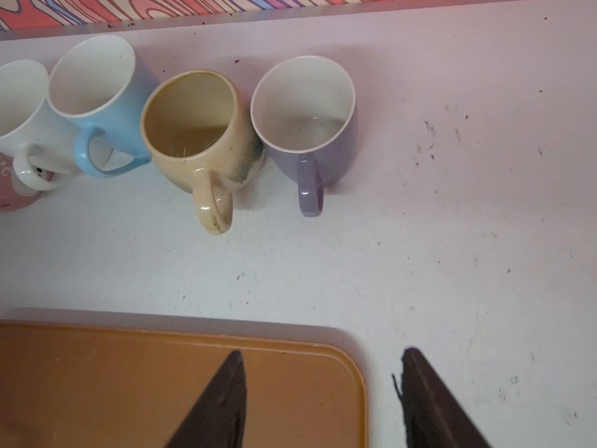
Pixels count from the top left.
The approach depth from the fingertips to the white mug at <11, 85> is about 0.25 m.
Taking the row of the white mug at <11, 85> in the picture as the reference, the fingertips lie below it.
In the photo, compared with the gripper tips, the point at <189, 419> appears lower.
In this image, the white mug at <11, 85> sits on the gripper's left.
